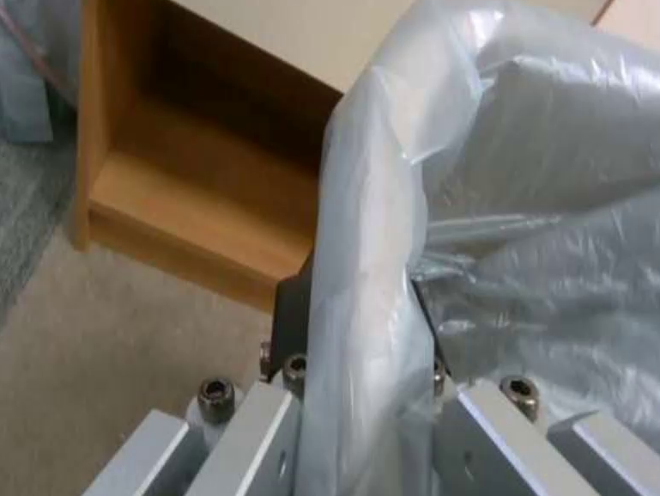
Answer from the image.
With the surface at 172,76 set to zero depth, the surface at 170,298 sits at -11.4 centimetres.
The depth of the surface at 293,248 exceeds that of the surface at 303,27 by 21.7 centimetres.
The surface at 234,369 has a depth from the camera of 50.0 centimetres.
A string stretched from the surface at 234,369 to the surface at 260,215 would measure 15.4 centimetres.
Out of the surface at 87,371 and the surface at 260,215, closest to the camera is the surface at 87,371.
